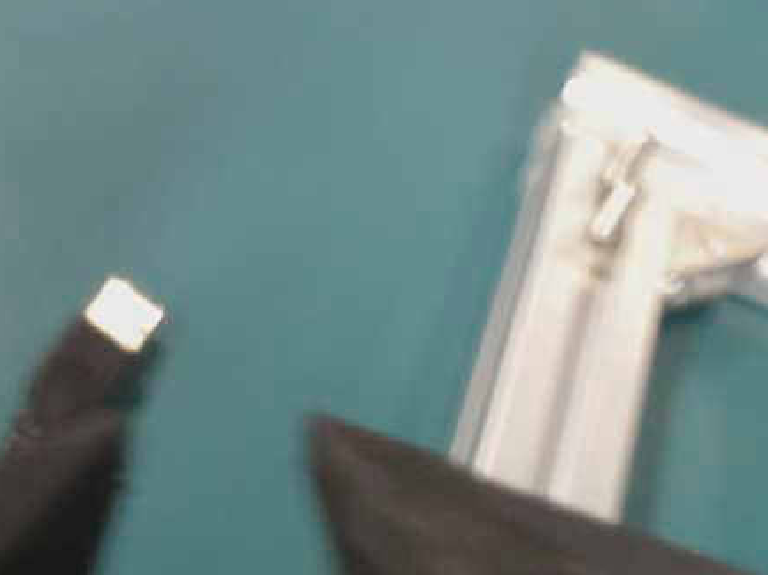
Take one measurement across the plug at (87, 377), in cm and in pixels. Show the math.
Physical span: about 1.6 cm
Edge pixels: (52, 352), (120, 400)
Span in the image = sqrt((120 - 52)^2 + (400 - 352)^2) = 83 px
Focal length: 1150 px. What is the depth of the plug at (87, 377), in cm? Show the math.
Depth = focal length * physical span / span in the image = 1150 * 1.6 / 83 = 22.2 cm
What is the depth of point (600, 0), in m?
0.315
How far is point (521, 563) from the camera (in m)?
0.096
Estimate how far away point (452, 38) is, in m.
0.300
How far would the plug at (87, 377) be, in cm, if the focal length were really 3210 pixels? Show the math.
Depth = focal length * physical span / span in the image = 3210 * 1.6 / 83 = 61.9 cm
